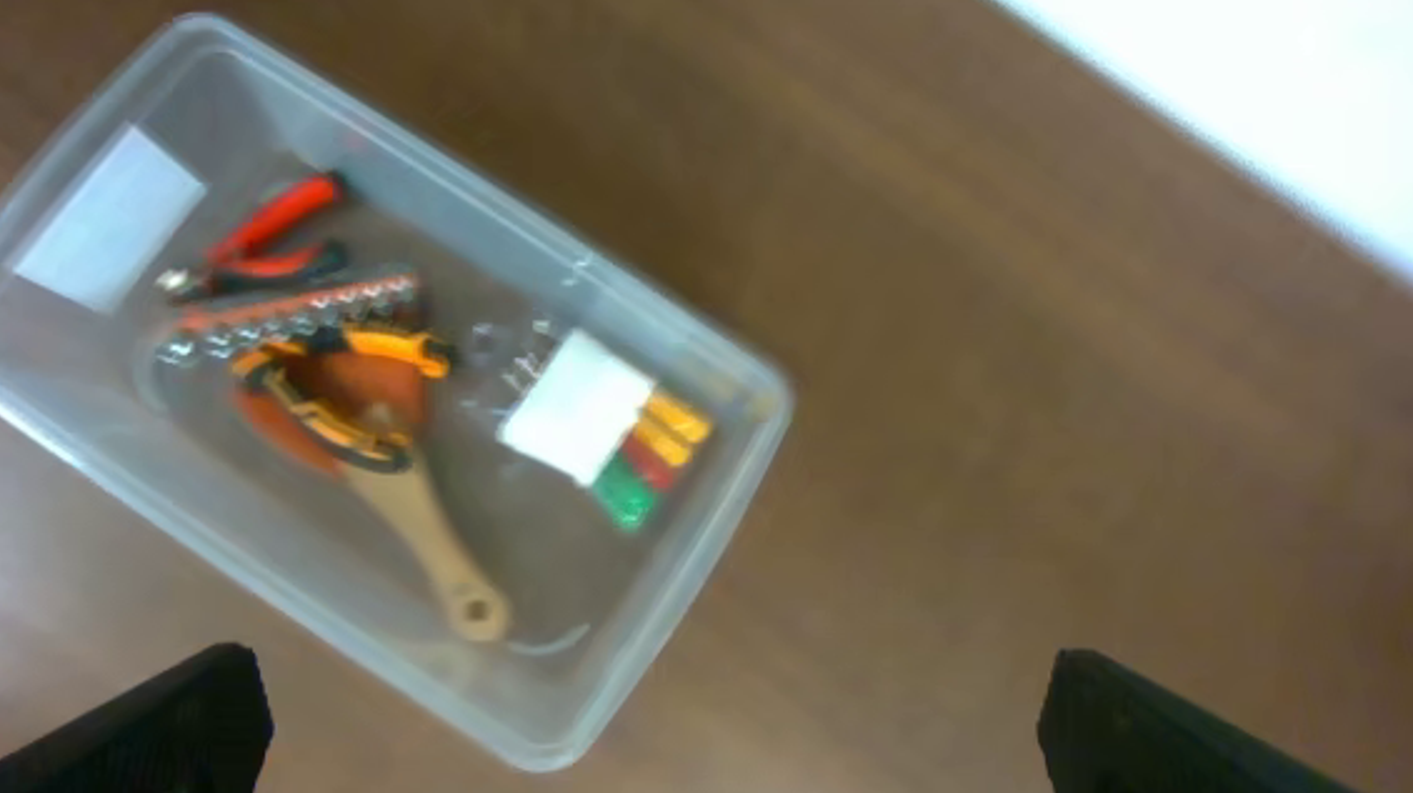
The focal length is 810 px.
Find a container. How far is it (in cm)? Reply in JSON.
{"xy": [211, 121], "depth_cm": 39.3}
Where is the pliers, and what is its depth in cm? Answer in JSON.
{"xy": [238, 268], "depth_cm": 41.1}
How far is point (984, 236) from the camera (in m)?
0.462
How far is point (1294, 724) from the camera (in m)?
0.422
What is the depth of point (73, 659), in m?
0.394
